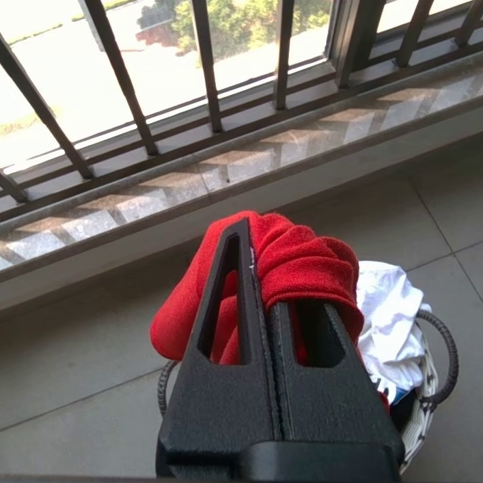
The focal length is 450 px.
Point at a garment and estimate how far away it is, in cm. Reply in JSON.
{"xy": [389, 296], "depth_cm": 68.5}
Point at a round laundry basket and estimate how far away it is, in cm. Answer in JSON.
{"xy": [431, 393], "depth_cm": 65.3}
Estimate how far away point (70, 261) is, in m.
0.951
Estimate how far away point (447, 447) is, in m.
0.942
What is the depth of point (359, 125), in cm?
89.5
